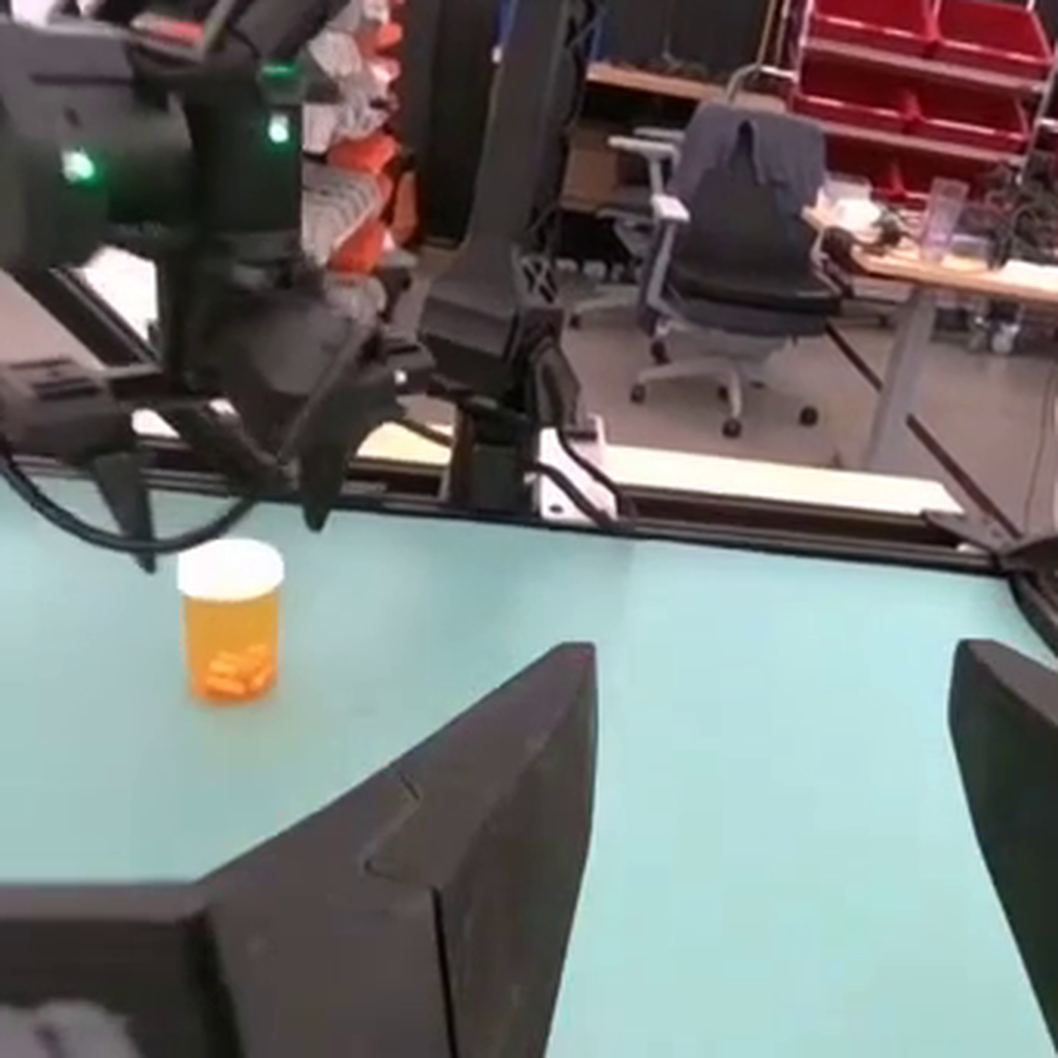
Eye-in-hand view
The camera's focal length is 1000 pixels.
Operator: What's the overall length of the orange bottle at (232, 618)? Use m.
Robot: That's around 0.08 metres.
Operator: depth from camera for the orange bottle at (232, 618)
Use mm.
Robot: That's 451 millimetres.
